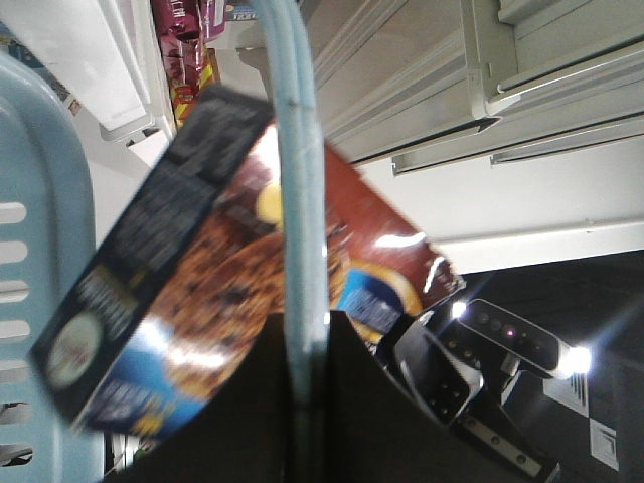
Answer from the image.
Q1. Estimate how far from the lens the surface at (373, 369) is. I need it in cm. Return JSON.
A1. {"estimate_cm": 8.8}

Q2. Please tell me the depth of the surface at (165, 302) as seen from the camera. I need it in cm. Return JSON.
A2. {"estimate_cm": 16.0}

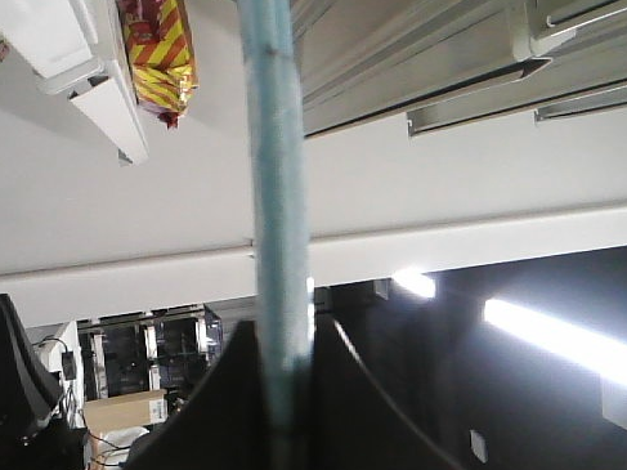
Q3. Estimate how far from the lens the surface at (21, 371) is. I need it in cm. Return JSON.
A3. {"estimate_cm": 37.9}

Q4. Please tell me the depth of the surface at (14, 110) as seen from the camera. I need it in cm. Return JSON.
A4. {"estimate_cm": 128.4}

